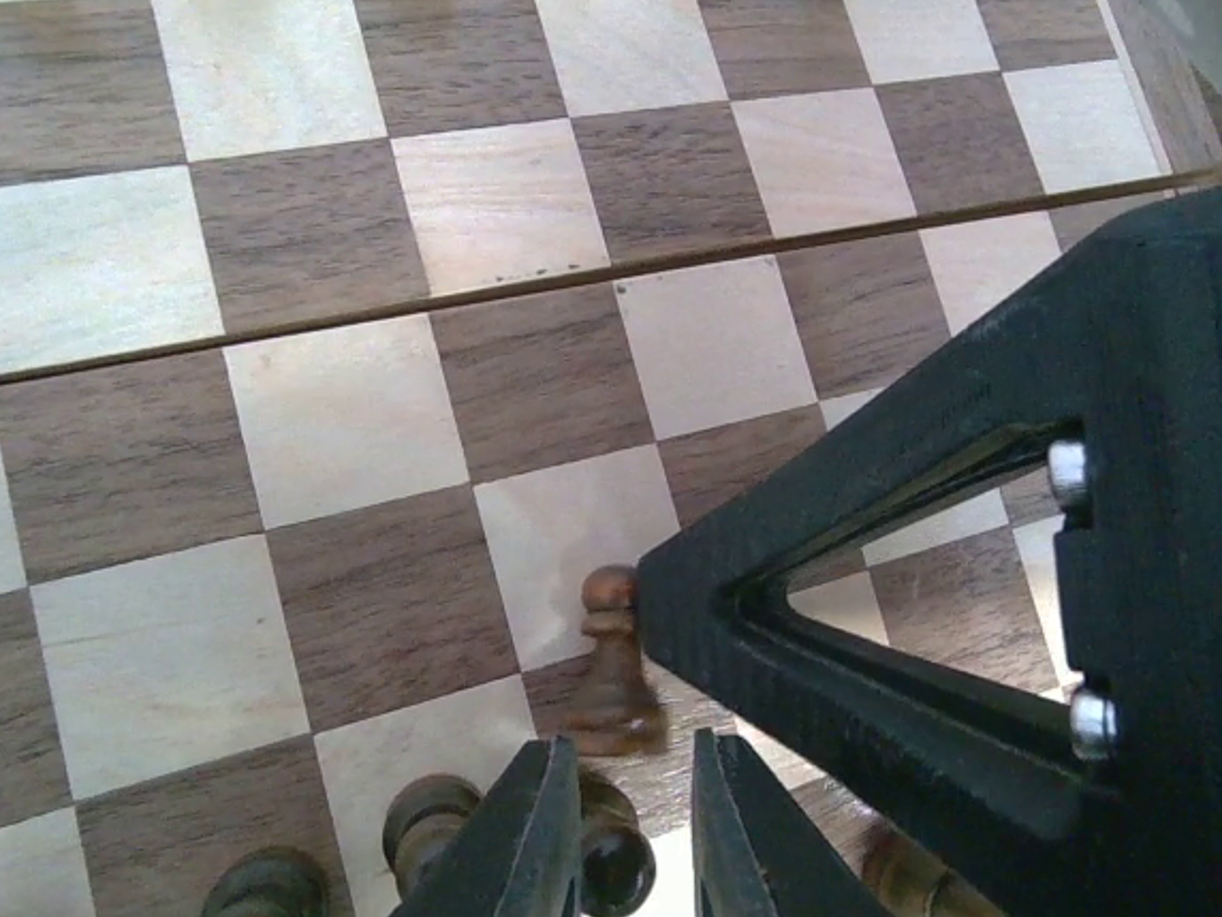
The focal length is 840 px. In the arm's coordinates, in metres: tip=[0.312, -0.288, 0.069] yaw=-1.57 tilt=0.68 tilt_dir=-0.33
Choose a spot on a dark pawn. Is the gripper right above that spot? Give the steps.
Dark pawn: pixel (265, 911)
Spot straight below the gripper: (587, 756)
Error right in the picture ~ -0.041 m
Error up in the picture ~ -0.014 m
Picture right, in the arm's axes = (cos(yaw), sin(yaw)) = (cos(-1.57), sin(-1.57)) = (0.001, -1.000)
Picture up, in the arm's axes = (-sin(yaw), cos(yaw)) = (1.000, 0.001)
Move = error right * picture right + error up * picture up = -0.041 * (0.001, -1.000) + (-0.014) * (1.000, 0.001) = (-0.014, 0.041) m
Goal = tip + move = (0.312, -0.288) + (-0.014, 0.041) = (0.298, -0.247) m
Distance to move = sqrt((-0.014)**2 + 0.041**2) = 0.043 m
Lined up (within 0.02 m)? 0.043 >= 0.02, so no
